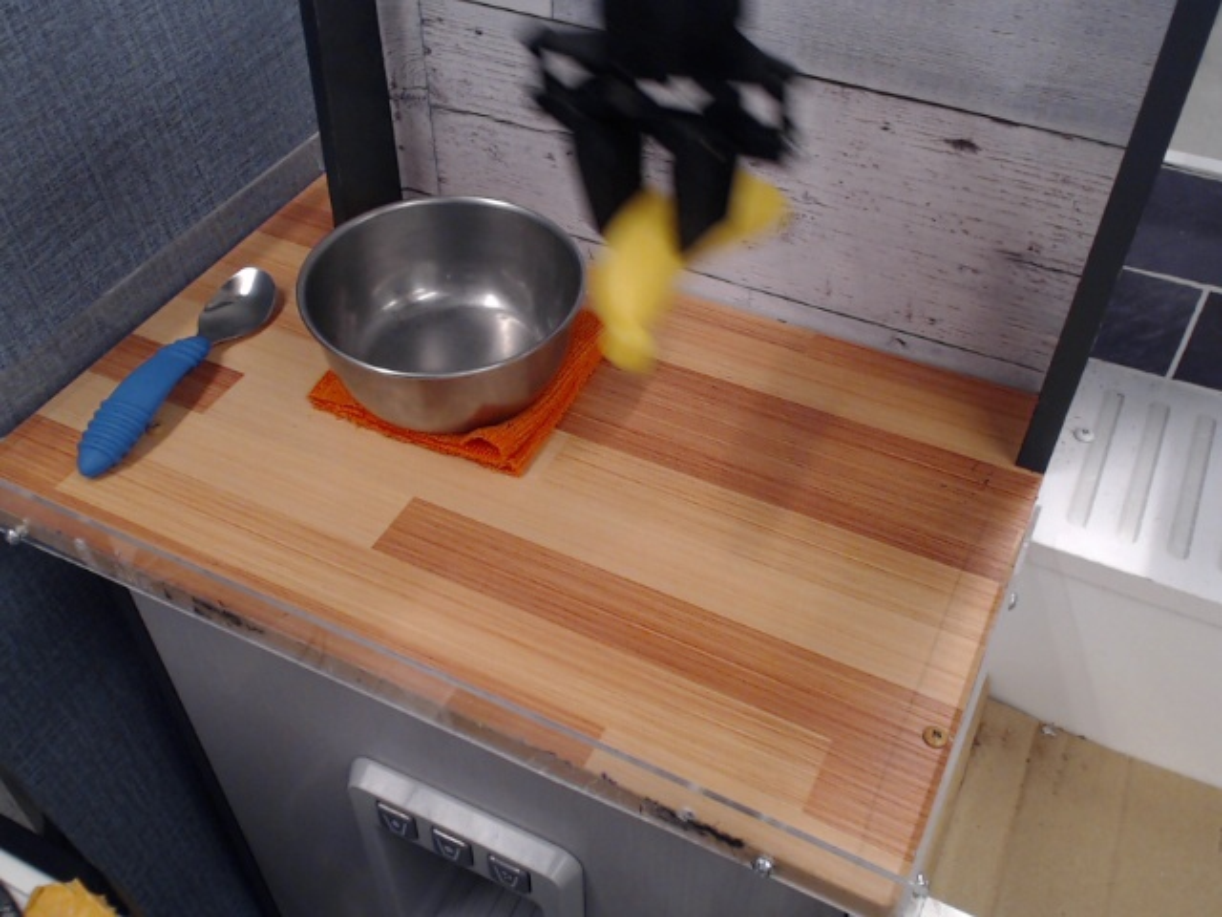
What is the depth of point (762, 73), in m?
0.348
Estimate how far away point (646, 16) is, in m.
0.348
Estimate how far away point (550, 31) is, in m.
0.395
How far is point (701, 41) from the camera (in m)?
0.363
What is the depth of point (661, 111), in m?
0.379
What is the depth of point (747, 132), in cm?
36.0
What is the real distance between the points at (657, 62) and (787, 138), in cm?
4.6
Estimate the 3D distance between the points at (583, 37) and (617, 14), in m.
0.036
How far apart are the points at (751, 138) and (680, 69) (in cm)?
3.0
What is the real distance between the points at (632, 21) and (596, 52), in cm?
2.6
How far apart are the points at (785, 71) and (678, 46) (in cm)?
3.4
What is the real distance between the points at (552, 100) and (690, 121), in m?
0.056
